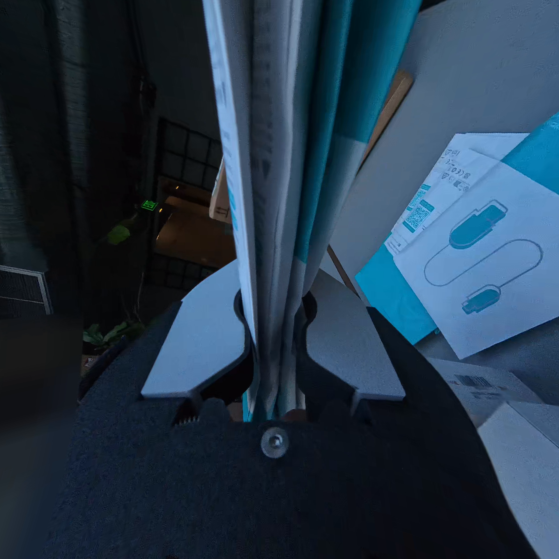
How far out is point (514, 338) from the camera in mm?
282

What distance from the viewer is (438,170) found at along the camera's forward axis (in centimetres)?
41.1

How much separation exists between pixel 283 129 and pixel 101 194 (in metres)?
3.58

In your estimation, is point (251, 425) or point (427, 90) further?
point (427, 90)

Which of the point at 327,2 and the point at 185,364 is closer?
the point at 327,2

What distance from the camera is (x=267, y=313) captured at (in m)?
0.08

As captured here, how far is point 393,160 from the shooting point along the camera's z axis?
0.56 m

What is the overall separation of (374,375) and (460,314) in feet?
1.07

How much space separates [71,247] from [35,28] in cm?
169.0

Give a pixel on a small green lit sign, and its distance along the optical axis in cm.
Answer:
(149,205), 472.3 cm

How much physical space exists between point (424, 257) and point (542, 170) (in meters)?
0.15

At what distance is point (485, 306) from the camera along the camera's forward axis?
289 millimetres

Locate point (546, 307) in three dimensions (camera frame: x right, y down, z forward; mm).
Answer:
(274, 29, 241)

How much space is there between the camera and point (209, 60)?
369.1 cm

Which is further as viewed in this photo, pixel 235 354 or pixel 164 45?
pixel 164 45

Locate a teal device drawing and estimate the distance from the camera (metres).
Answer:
[485,259], 0.296 metres

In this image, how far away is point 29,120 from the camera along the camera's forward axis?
1.64 meters

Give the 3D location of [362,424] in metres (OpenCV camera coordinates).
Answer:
(0.022, 0.038, 0.062)

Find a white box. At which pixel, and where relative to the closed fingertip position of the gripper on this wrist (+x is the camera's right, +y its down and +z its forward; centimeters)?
(514, 438), offset (13.4, 10.0, -1.1)

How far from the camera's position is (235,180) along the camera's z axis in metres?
0.06
